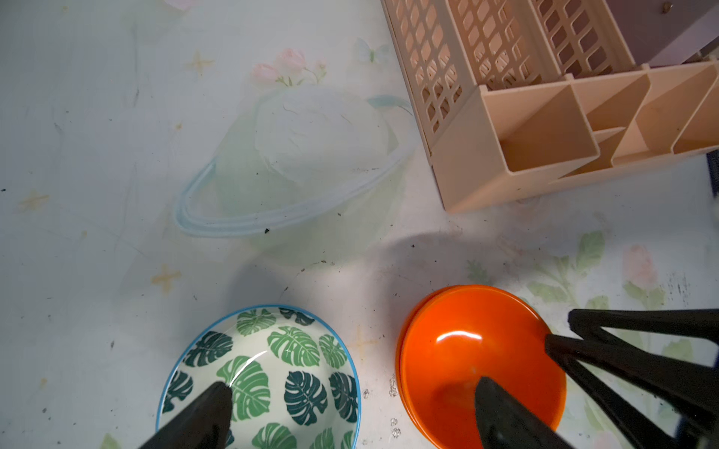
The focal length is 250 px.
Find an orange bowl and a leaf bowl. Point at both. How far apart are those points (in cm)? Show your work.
Orange bowl: pixel (470, 334), depth ≈ 20.7 cm
Leaf bowl: pixel (270, 350), depth ≈ 20.3 cm
Offset in the image plane ≈ 16.3 cm
Depth offset = 20.7 − 20.3 = 0.4 cm
Straight-line distance = √(offset in the image plane² + depth offset²) = √(16.3² + 0.4²) = 16.3 cm
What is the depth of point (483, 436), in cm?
8.6
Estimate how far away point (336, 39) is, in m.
0.30
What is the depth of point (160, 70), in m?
0.27
